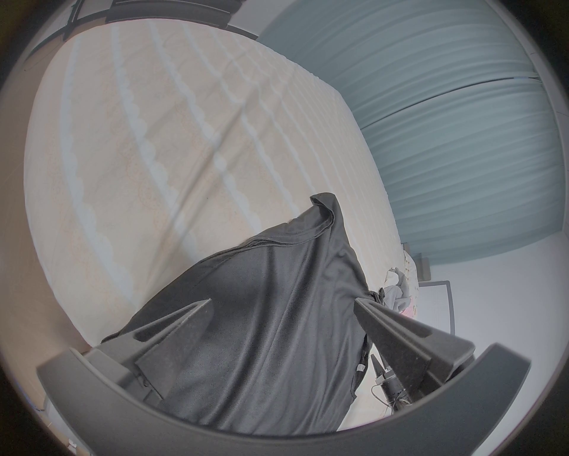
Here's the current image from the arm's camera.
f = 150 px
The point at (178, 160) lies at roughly 0.13 m from the camera.
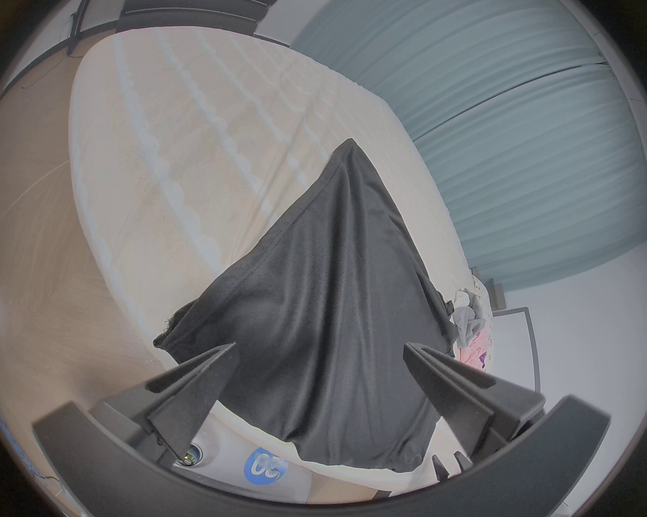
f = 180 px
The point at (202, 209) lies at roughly 0.13 m from the camera.
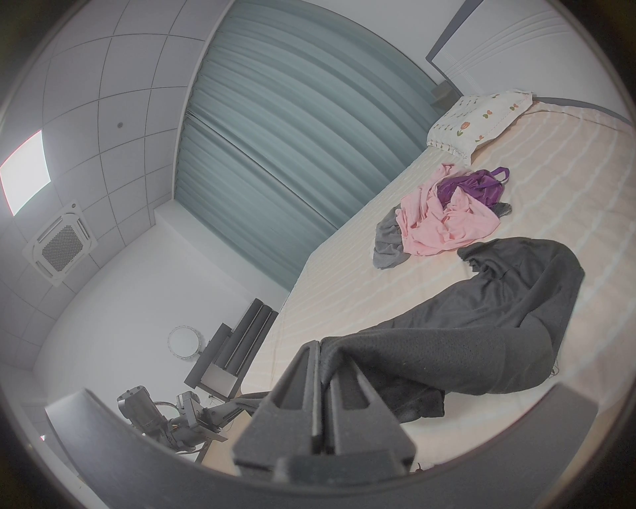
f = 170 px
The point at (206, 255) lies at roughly 2.50 m from the camera.
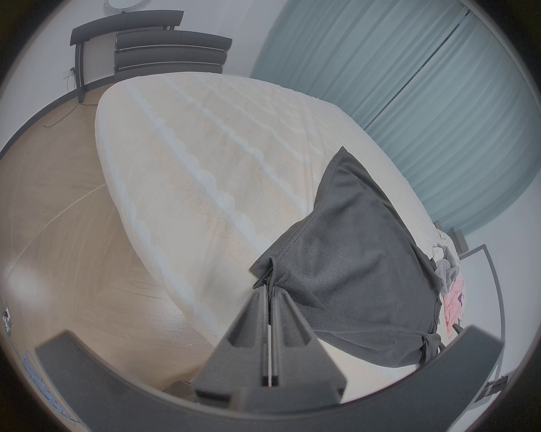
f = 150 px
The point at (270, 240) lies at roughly 0.13 m from the camera.
